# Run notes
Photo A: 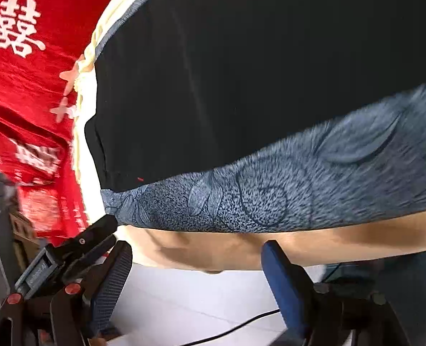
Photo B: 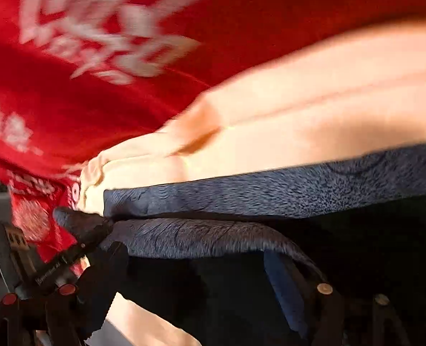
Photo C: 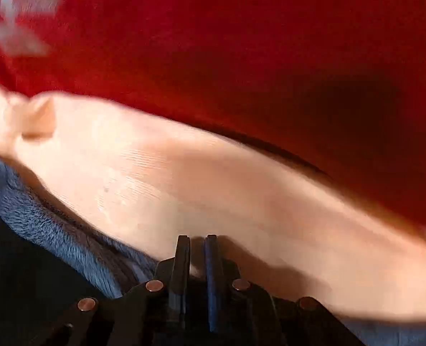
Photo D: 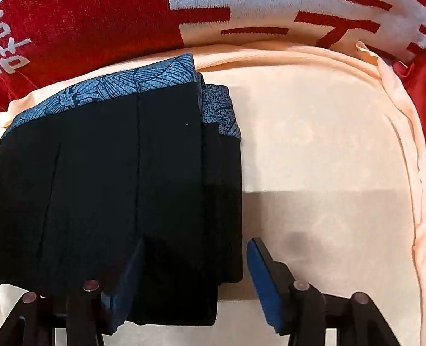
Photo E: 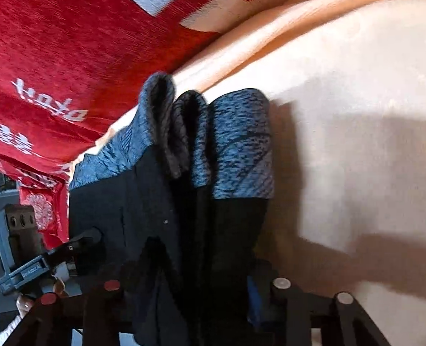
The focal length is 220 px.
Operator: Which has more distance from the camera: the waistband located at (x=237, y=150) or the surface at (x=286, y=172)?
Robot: The surface at (x=286, y=172).
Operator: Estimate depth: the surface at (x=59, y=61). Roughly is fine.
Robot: 156 mm.
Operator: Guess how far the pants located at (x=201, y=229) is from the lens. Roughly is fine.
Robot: 97 mm.
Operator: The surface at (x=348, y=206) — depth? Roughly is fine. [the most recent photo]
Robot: 108 mm.
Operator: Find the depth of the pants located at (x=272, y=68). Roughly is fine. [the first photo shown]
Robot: 109 mm.
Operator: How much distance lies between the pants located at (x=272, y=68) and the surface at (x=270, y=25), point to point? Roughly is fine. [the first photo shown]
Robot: 27 mm.
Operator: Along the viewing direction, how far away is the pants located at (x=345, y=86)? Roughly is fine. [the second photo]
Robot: 132 mm.
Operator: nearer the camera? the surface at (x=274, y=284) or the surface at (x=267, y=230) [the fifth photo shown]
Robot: The surface at (x=274, y=284).
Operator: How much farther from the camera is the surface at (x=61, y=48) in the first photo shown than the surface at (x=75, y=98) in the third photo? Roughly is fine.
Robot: 228 mm.
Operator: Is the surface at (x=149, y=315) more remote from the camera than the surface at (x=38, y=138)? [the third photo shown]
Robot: No.
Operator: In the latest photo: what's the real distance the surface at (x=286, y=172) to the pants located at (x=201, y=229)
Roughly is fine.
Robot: 72 mm.
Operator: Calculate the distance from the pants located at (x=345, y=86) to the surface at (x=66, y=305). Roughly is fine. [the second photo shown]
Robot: 203 mm.
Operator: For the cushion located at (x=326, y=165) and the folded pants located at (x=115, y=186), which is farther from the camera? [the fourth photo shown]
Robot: The cushion.
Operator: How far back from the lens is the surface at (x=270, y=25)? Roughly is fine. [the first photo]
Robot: 103 mm.
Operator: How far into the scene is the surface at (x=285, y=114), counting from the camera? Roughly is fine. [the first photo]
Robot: 111 mm.
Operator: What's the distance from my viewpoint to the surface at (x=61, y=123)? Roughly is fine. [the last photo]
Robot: 357 mm.
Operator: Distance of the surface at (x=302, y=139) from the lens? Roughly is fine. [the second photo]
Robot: 156 mm.
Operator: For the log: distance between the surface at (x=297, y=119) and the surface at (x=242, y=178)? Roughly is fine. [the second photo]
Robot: 67 mm.
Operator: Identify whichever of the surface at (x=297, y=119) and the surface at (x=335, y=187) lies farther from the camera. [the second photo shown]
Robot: The surface at (x=297, y=119).
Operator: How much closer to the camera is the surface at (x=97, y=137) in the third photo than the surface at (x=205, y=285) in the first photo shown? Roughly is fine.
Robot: 831 mm.
